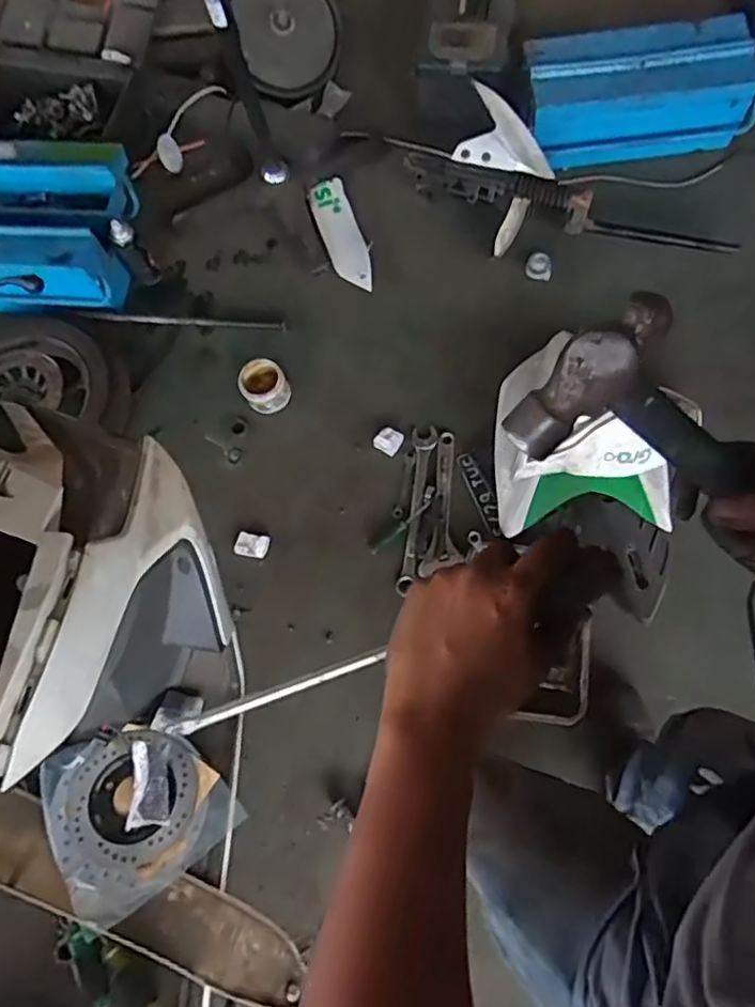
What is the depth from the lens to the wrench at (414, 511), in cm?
147.8
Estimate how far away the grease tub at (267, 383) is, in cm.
156.1
